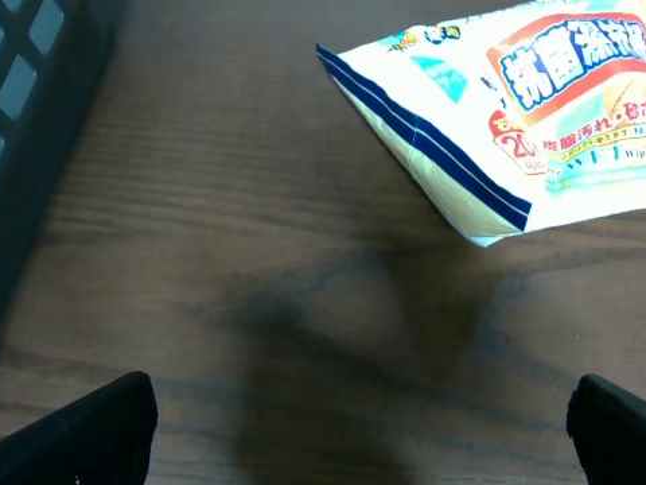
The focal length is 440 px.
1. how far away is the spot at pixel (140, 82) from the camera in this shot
25.7 cm.
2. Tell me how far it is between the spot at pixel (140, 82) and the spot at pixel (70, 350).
14.9 cm.
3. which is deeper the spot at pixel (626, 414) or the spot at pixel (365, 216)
The spot at pixel (365, 216).
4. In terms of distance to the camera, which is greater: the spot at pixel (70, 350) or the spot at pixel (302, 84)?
The spot at pixel (302, 84).
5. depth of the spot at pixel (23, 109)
20.2 cm.
